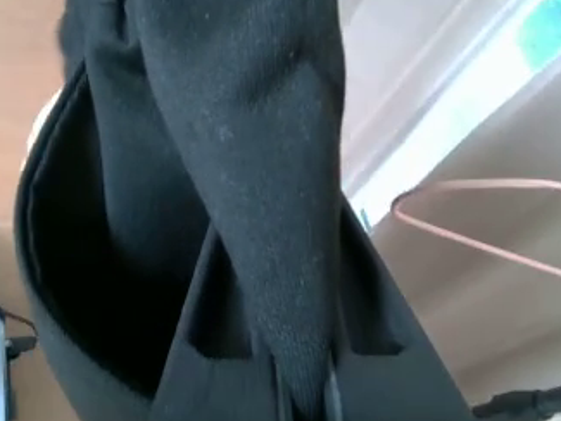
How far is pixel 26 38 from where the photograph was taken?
4.526 ft

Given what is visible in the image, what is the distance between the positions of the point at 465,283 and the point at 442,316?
0.084m

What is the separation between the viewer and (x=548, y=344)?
2.495ft

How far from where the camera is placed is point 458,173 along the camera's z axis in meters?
0.827

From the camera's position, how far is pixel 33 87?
132.8 centimetres

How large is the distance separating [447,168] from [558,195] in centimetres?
15.8

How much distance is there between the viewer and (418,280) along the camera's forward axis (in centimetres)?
96.6

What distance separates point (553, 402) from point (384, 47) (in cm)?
68.7

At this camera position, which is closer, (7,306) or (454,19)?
(454,19)

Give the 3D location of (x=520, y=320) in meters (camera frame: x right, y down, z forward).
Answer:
(0.333, 0.153, 0.800)

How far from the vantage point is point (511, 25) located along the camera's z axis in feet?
2.486

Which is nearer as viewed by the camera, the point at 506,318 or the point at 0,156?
the point at 506,318

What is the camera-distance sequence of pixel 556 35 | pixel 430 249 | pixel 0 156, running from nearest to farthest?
1. pixel 556 35
2. pixel 430 249
3. pixel 0 156

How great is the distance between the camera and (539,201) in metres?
0.749

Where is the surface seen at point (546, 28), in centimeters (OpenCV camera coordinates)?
(33.5, -23.2, 72.3)

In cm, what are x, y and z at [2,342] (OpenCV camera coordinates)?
(-46.1, 21.9, 87.9)

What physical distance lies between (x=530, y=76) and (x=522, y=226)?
0.654 feet

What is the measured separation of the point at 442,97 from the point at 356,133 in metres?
0.260

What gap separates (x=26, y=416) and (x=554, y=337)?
95.0 cm

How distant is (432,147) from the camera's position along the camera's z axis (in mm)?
931

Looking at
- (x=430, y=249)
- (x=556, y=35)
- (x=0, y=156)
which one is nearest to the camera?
(x=556, y=35)

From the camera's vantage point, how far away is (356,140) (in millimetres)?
1124

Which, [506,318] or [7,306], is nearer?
[506,318]
